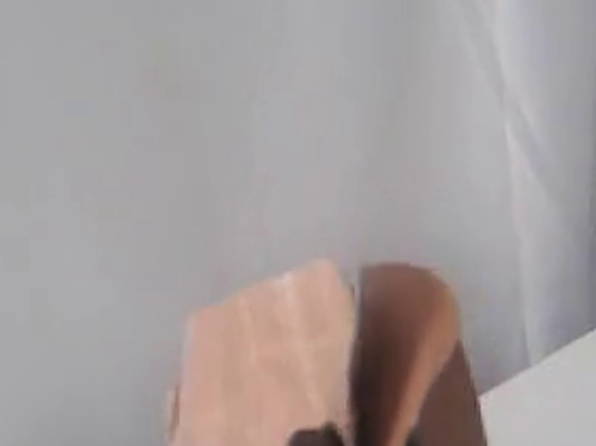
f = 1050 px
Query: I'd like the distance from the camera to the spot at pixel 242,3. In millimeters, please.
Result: 629
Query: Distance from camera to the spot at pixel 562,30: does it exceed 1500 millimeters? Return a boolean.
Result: false
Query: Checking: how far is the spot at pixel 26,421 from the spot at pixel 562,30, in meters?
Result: 0.462
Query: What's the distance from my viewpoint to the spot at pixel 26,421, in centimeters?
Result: 65.5
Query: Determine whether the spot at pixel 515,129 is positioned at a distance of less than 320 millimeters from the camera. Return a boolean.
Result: false
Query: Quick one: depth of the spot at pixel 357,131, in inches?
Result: 28.1
